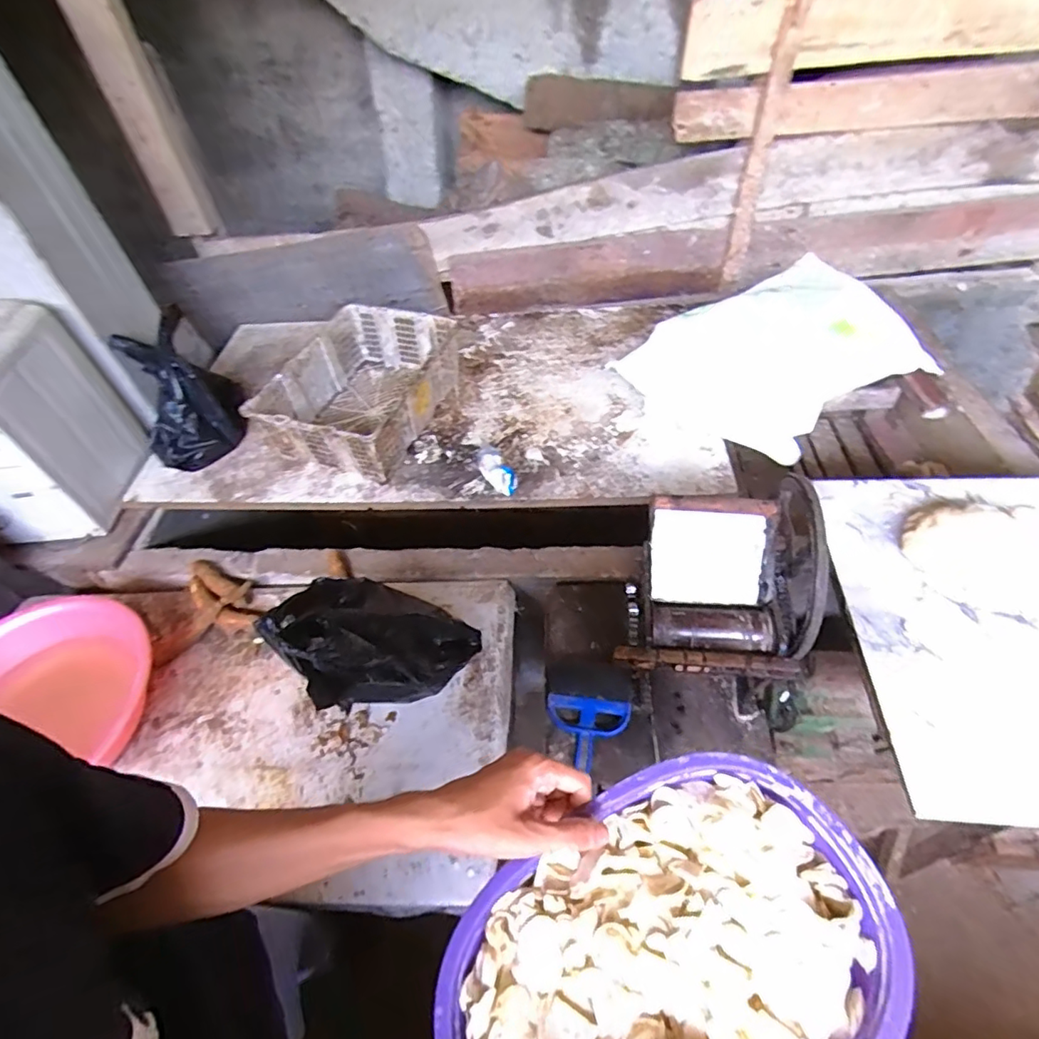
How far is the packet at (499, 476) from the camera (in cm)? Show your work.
Endpoints: (480, 452), (515, 493)
Real span: about 11.6 cm
Apparent span = sqrt((515 - 480)^2 + (493 - 452)^2) = 54 px
Focal length: about 560 px
Depth = focal length * real span / apparent span = 560 * 11.6 / 54 = 120.3 cm
